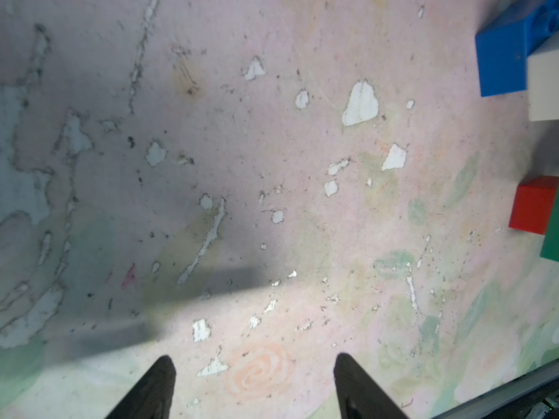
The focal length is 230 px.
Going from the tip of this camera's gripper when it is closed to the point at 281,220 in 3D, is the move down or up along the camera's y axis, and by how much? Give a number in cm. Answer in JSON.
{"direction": "up", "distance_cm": 5.1}

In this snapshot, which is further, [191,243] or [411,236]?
[411,236]

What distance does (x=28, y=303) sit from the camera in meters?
0.073

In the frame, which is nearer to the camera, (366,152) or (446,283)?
(366,152)

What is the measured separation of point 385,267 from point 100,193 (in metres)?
0.154

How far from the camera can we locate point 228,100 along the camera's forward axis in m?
0.090

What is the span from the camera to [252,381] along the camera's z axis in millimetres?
127

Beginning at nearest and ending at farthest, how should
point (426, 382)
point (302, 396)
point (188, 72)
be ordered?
point (188, 72) < point (302, 396) < point (426, 382)

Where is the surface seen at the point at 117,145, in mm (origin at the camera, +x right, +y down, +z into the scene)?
(-56, -21, 77)

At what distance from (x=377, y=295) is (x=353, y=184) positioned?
0.245ft

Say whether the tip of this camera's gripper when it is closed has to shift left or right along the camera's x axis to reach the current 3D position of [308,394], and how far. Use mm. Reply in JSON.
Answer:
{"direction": "right", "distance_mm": 29}

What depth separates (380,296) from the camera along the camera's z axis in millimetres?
158

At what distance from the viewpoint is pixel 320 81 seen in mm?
105

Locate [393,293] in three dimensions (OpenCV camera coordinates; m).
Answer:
(0.074, 0.053, 0.162)

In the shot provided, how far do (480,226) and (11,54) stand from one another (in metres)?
0.258

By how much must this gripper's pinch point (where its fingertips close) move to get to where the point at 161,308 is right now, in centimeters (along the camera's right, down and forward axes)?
(-4.1, -1.6, 0.4)

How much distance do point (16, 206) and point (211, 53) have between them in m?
0.080

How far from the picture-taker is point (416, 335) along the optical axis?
18.9 centimetres

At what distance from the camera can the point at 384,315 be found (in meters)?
0.165

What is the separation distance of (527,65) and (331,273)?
0.132 meters

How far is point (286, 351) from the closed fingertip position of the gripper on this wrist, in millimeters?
49

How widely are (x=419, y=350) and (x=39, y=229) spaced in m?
0.251

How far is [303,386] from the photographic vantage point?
0.482ft

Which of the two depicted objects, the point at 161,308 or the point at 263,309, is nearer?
the point at 161,308

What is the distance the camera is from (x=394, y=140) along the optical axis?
5.15 inches

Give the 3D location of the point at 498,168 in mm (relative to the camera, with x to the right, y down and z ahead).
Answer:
(145, -25, 177)

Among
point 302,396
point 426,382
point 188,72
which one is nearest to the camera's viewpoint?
point 188,72
